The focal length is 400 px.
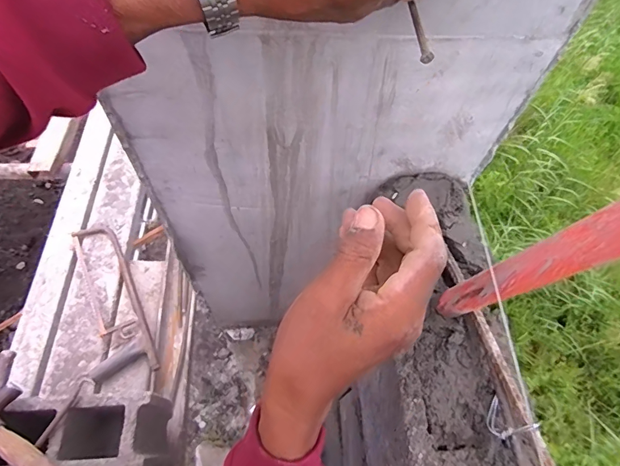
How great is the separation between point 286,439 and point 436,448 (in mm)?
167

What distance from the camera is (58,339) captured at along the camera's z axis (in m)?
0.934

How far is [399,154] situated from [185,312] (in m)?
0.772

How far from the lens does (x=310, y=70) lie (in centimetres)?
34.1

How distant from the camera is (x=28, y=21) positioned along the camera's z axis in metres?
0.174

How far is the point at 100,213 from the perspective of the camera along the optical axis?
1117 millimetres

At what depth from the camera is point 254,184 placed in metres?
0.486

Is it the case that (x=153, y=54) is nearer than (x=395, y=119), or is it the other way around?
(x=153, y=54)

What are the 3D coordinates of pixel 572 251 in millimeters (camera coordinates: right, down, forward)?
(140, 10, 211)

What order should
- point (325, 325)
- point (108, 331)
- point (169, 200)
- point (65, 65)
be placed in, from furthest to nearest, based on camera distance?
point (108, 331) > point (169, 200) > point (325, 325) > point (65, 65)

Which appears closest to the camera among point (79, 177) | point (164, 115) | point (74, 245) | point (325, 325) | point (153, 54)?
point (325, 325)

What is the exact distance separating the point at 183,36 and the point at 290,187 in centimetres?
21.7

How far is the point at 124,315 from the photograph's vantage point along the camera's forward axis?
0.979 meters

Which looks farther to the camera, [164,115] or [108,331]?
[108,331]

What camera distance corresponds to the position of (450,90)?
372 mm

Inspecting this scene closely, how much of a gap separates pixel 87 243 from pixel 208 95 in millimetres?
876

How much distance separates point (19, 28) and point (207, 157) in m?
0.266

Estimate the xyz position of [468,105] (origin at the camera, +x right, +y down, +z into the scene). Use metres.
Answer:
(0.158, -0.128, 0.396)

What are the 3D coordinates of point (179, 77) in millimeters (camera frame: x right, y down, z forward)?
(-115, -138, 349)

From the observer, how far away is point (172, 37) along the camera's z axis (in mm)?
315

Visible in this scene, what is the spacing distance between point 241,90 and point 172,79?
0.061 meters

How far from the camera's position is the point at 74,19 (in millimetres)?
179

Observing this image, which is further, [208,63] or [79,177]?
[79,177]
